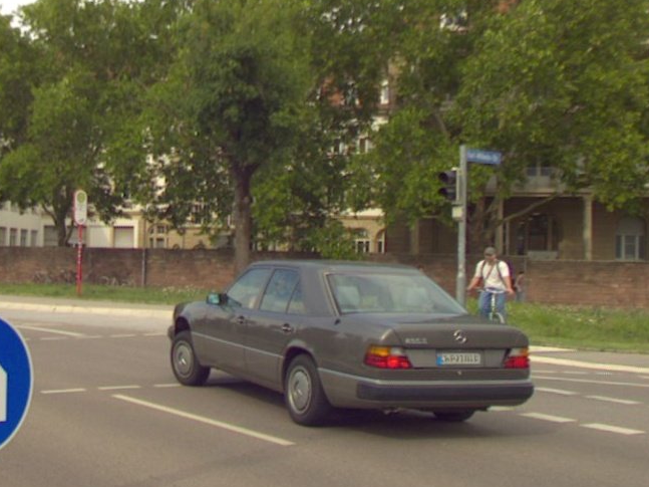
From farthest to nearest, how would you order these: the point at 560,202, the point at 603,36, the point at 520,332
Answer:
the point at 560,202, the point at 603,36, the point at 520,332

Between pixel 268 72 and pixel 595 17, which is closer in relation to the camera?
pixel 268 72

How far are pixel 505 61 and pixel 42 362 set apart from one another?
32.7 meters

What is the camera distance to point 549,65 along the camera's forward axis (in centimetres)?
4497

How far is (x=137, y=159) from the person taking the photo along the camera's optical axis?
157ft

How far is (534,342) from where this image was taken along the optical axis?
26.8 ft

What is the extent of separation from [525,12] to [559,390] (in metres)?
37.5

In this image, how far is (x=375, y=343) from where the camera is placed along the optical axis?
8.05m

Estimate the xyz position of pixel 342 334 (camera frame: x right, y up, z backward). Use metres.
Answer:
(0.11, -0.72, -8.38)

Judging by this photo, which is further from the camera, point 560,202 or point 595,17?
point 560,202

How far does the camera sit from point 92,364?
12859mm

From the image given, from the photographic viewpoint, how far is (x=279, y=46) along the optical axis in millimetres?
30493

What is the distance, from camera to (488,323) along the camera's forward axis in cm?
812

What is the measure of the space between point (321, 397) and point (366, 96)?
152ft

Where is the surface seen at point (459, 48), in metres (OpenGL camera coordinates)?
(6.31, 9.31, -52.18)

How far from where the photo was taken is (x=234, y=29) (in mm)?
30643

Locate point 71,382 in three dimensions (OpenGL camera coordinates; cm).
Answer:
(-293, -158, -1139)

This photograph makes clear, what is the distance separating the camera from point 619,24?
45.1 metres

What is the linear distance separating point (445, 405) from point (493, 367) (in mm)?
471

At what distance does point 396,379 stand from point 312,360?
4.01 ft

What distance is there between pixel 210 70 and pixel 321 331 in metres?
22.6

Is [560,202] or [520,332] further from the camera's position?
[560,202]

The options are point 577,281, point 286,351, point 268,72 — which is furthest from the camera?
point 577,281
